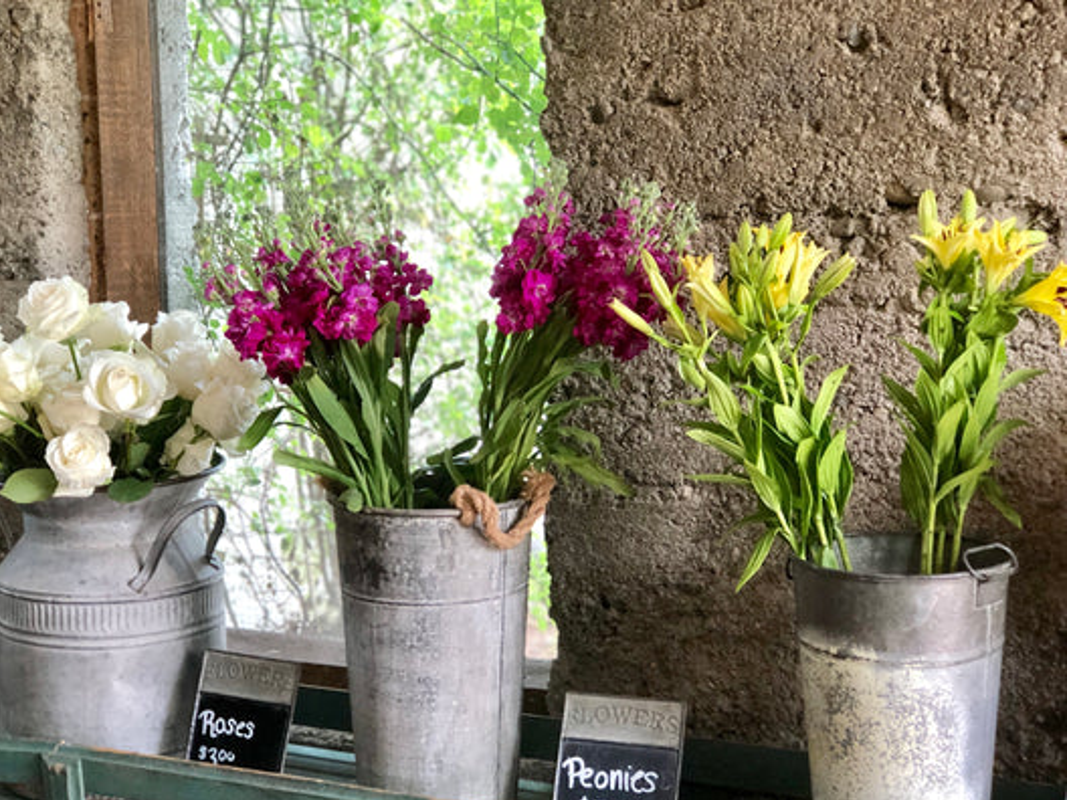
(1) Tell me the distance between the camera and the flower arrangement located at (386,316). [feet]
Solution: Approx. 6.1 ft
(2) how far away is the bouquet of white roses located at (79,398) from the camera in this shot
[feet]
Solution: Approx. 6.5 ft
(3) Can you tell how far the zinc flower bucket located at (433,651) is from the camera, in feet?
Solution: Approx. 6.2 ft
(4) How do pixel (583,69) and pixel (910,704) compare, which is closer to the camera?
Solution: Pixel (910,704)
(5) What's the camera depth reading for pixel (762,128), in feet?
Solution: Approx. 6.5 ft
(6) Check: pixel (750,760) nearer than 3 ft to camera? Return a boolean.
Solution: False
